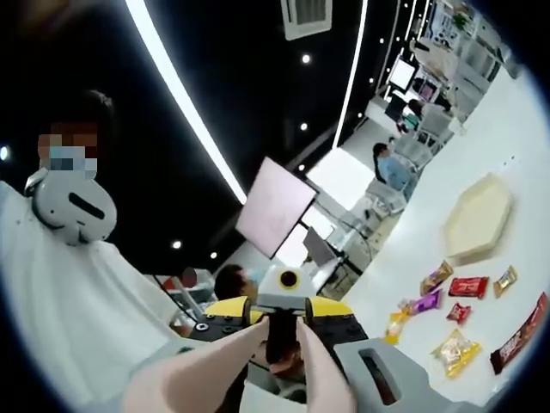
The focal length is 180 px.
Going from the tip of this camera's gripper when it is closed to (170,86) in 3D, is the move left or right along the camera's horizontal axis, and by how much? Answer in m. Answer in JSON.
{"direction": "left", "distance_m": 0.911}

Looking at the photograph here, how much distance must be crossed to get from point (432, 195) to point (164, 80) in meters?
1.893

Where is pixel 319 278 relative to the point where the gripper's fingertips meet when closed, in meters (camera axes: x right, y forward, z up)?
(0.237, 0.909, -0.339)

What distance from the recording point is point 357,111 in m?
4.996

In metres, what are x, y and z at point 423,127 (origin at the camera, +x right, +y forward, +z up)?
(1.674, 1.428, 0.988)

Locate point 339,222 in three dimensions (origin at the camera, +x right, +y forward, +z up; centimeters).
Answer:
(168.4, 486.2, -25.4)

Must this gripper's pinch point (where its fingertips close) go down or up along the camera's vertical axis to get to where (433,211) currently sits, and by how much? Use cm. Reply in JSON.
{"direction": "up", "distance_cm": 6.2}

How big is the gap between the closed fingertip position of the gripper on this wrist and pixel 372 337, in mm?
352

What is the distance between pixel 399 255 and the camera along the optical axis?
1.700 ft

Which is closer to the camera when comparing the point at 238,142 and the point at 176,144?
the point at 176,144

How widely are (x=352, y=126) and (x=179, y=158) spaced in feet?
18.444

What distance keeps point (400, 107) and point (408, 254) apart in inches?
146.07

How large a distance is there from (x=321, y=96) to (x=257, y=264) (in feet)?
14.826

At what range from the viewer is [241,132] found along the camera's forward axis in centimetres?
283.7

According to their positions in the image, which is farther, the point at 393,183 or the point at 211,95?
the point at 211,95

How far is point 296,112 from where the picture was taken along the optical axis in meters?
3.336

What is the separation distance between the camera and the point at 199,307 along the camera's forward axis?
1960 millimetres

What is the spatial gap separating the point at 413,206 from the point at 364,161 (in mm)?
5311

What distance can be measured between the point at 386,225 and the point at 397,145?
231.5cm

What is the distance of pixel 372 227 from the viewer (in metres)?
4.469

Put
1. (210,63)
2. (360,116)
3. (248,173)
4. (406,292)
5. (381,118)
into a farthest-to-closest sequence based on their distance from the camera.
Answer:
1. (360,116)
2. (381,118)
3. (248,173)
4. (210,63)
5. (406,292)

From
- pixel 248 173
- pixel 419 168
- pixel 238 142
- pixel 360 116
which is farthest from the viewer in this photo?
pixel 360 116

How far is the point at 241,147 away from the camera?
121.63 inches

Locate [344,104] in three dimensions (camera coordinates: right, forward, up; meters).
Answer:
(1.629, 3.716, 2.690)

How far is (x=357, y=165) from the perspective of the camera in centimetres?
530.6

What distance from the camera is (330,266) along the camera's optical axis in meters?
0.991

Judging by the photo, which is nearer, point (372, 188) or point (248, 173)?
point (372, 188)
